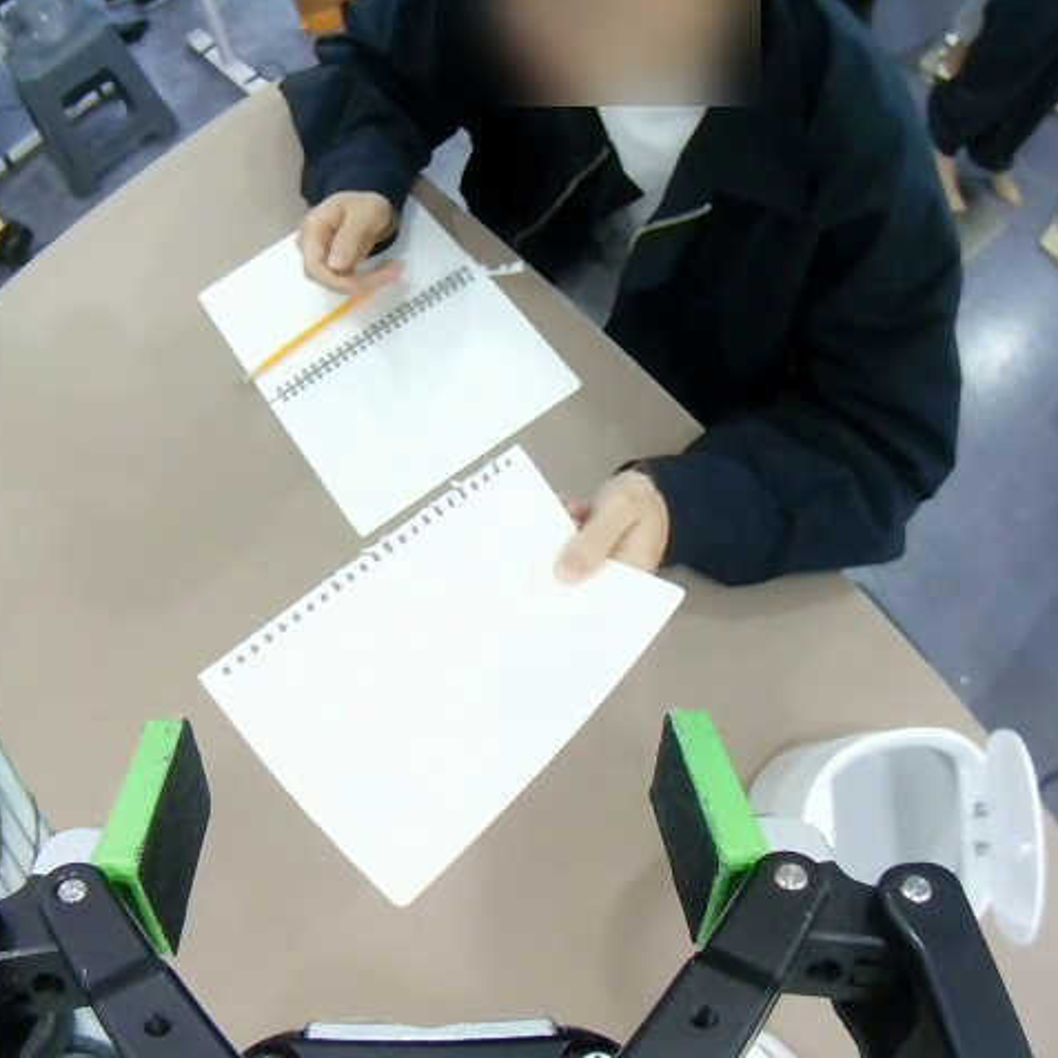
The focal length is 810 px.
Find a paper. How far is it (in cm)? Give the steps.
Location: (435, 673)
Opposite edges: (295, 798), (564, 539)
Apparent span = sqrt((564 - 295)^2 + (798 - 539)^2) = 373 px
Physical span ≈ 27.7 cm
Depth = focal length * physical span / apparent span = 810 * 27.7 / 373 = 60.2 cm
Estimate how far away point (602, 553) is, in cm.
56.5
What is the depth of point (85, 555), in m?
0.637
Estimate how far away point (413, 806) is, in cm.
54.8
